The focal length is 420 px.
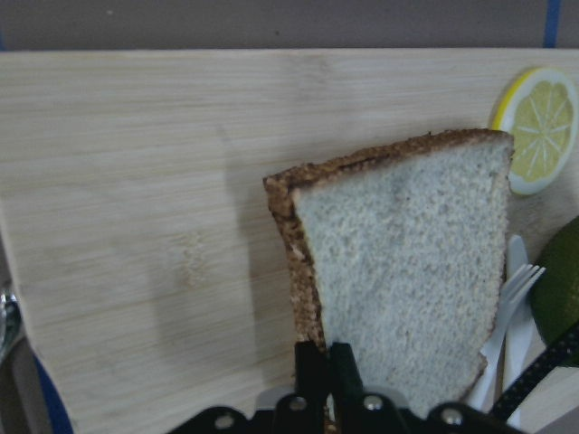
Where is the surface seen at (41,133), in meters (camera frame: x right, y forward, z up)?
(-0.065, 0.110, 0.022)

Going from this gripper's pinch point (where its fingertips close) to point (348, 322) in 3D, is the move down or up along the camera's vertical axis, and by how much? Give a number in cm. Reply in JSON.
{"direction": "up", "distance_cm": 2.0}

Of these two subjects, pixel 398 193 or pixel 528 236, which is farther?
pixel 528 236

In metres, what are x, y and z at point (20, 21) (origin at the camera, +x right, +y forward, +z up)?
(-0.071, 0.109, 0.051)

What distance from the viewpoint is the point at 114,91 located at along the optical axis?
0.377 ft

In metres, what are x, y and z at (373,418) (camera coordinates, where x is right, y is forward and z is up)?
(0.021, 0.106, -0.051)

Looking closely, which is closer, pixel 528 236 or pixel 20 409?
pixel 20 409

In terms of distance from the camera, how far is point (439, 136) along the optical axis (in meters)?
0.165

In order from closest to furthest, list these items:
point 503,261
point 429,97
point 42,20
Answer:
point 42,20
point 429,97
point 503,261

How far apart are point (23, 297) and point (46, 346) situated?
17 millimetres

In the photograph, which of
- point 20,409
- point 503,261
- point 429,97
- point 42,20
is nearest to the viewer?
point 42,20

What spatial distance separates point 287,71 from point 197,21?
3.1cm

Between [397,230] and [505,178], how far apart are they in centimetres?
6.3

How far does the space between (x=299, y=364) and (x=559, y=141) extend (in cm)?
16.9

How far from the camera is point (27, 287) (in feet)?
0.384

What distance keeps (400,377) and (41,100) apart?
16.2cm

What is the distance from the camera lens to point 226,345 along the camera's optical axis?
0.151 metres

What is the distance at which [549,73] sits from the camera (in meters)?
0.191

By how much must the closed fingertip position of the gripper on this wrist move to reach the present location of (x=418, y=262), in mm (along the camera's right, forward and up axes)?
(38, 4, 40)

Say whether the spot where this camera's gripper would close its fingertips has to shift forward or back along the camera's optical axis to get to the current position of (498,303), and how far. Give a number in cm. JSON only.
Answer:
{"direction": "forward", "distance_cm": 5.0}

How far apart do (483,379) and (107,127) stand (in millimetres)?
223

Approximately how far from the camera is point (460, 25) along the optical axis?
0.177m

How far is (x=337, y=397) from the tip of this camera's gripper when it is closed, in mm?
37

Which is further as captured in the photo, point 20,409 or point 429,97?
point 429,97

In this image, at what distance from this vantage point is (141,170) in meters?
0.123

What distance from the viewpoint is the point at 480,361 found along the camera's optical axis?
0.699 ft

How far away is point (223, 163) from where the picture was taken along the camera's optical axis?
0.439 feet
